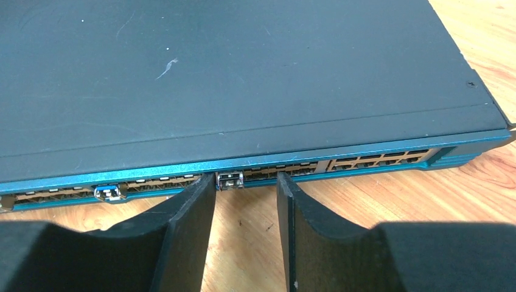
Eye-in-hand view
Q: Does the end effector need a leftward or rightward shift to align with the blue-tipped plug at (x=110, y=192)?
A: Left.
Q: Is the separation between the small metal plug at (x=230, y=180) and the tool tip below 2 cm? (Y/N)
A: Y.
